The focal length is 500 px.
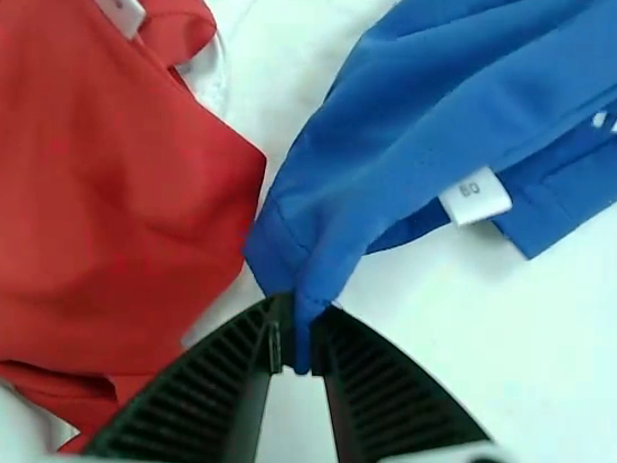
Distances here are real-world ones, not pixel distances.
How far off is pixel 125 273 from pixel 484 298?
121 millimetres

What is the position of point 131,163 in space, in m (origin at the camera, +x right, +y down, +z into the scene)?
(-0.052, -0.020, 0.150)

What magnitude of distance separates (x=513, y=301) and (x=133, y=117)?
0.449 feet

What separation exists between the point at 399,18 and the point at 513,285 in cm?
9.7

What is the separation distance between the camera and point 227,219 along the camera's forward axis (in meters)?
0.169

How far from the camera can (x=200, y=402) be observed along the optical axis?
93mm

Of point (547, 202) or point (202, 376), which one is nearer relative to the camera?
point (202, 376)

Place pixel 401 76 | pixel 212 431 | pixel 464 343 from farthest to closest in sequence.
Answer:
pixel 464 343
pixel 401 76
pixel 212 431

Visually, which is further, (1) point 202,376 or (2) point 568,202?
(2) point 568,202

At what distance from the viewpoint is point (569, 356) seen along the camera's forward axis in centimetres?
17.1

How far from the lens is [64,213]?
150 mm

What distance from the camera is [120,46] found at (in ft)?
0.468

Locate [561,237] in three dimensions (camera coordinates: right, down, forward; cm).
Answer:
(8.1, 0.2, 15.9)

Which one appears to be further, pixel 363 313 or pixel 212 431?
pixel 363 313

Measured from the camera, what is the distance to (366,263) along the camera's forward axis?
187mm

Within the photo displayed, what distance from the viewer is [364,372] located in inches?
3.98

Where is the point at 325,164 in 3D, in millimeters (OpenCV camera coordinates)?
(5, -20, 153)

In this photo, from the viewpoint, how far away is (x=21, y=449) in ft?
0.596

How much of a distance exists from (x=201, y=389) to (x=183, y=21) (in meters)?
0.115

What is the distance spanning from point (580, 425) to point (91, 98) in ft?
0.625

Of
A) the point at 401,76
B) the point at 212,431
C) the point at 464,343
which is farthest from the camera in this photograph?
the point at 464,343

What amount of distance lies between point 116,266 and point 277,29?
0.329 ft

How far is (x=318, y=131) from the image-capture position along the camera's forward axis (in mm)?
154
